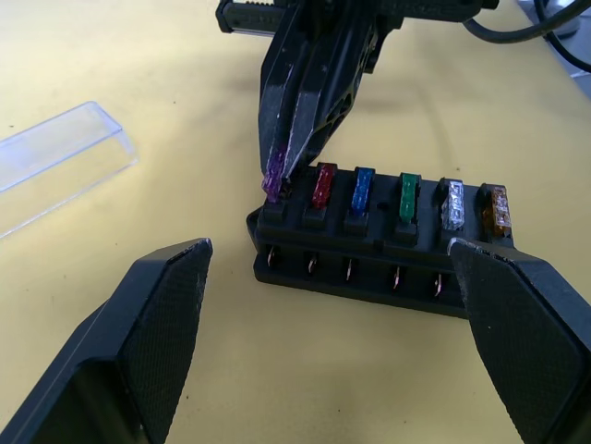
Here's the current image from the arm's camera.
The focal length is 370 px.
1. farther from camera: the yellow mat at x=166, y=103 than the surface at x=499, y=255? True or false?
true
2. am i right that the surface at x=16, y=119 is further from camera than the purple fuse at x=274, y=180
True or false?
true
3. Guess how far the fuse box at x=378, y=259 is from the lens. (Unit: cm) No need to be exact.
roughly 13cm
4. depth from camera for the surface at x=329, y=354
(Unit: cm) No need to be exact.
roughly 14cm
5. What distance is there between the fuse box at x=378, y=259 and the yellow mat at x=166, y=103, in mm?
roughly 170mm
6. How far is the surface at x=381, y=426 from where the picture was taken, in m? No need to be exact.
roughly 0.12m
